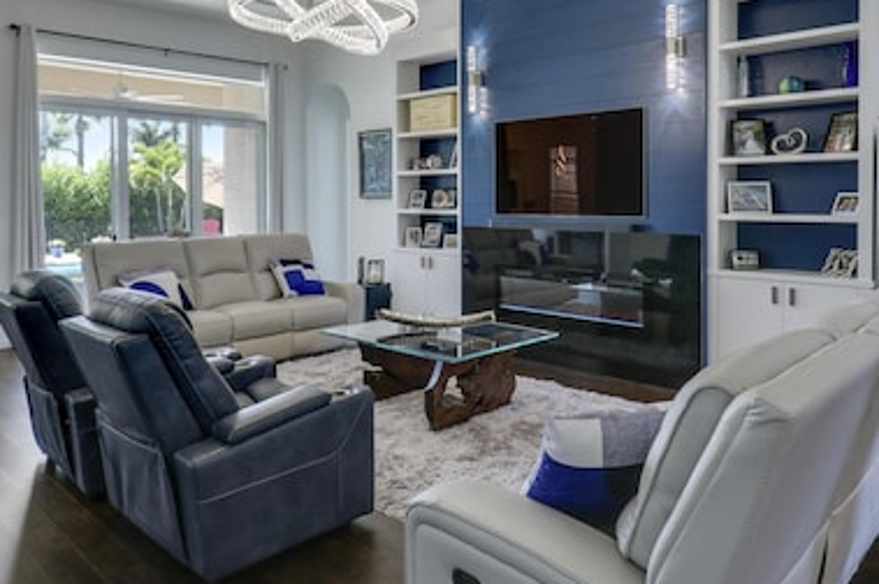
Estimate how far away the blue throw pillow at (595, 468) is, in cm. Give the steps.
Edge pixels: (649, 405), (603, 531)
Physical size ≈ 32.1 cm
Size in pixels = √((649 - 603)² + (531 - 405)²) = 134 px
Focal length ≈ 710 px
Depth = focal length × physical size / size in pixels = 710 × 32.1 / 134 = 170.1 cm
